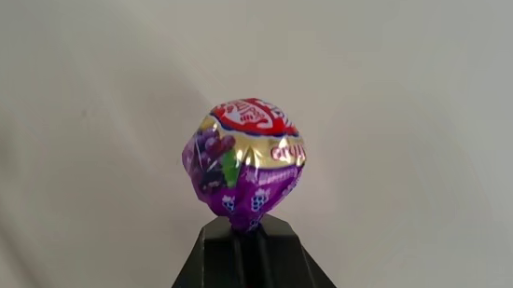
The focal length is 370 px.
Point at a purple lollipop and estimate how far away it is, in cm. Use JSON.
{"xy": [245, 163], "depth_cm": 7.7}
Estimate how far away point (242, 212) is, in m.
0.080
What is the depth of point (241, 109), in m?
0.083
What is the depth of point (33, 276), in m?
0.144
